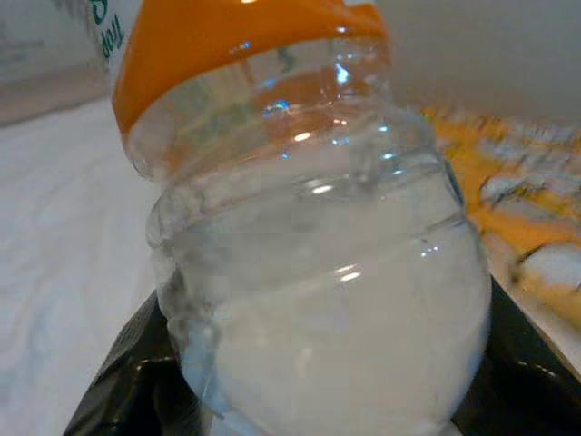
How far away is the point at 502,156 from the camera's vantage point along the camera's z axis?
68.3cm

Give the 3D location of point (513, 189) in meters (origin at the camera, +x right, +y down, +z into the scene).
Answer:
(0.329, -0.037, 0.544)

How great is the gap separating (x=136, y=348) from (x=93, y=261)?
313 millimetres

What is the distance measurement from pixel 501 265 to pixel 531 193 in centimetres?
22.3

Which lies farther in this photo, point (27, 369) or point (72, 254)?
point (72, 254)

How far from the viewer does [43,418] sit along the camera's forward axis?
21.2 centimetres

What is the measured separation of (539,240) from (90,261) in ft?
1.521

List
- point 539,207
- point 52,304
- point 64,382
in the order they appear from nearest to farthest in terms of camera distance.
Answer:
1. point 64,382
2. point 52,304
3. point 539,207

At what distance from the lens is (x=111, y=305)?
28.7cm

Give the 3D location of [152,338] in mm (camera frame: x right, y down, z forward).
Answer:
(-25, 22, 67)

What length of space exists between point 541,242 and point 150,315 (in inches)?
17.55

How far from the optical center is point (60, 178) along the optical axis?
0.486 m

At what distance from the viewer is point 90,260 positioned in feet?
1.104

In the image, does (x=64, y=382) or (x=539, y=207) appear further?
(x=539, y=207)

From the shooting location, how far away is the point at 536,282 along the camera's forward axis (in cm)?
34.6

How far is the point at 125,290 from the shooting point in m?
0.303

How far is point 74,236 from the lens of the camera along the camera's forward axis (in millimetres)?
370
